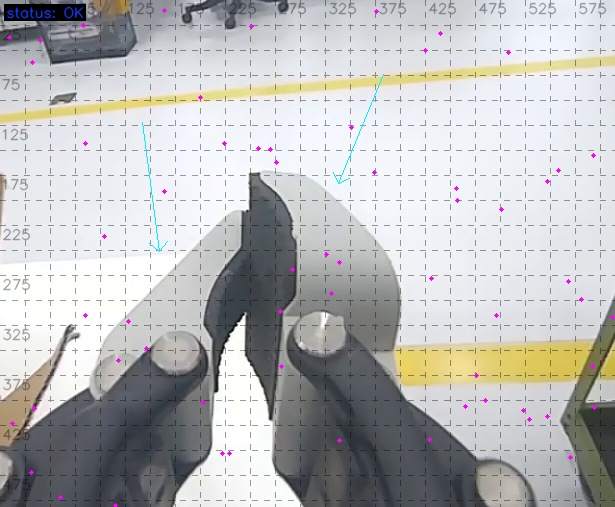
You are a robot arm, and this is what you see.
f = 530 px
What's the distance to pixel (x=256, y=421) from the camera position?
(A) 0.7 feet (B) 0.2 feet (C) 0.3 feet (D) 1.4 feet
(D) 1.4 feet
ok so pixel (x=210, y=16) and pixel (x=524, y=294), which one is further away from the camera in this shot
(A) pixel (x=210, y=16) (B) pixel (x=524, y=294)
(A) pixel (x=210, y=16)
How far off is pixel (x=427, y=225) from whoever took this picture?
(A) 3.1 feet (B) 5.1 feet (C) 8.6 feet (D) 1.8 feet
(B) 5.1 feet
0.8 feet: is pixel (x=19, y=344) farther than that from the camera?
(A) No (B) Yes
(B) Yes
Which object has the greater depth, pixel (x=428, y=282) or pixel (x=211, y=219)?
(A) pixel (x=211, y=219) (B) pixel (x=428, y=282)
(A) pixel (x=211, y=219)
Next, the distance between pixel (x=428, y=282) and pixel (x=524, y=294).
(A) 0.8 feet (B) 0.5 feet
(A) 0.8 feet
